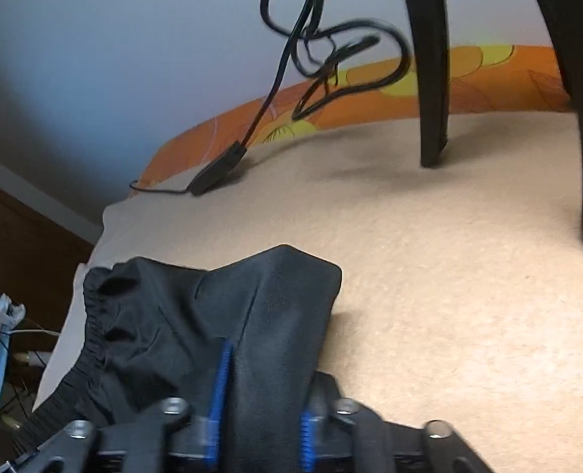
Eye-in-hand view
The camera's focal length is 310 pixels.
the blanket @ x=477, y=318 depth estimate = 8.6 cm
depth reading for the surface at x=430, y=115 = 10.9 cm
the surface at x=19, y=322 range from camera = 48.4 cm
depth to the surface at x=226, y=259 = 17.4 cm
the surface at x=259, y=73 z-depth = 26.4 cm
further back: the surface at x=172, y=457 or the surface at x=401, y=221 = the surface at x=401, y=221
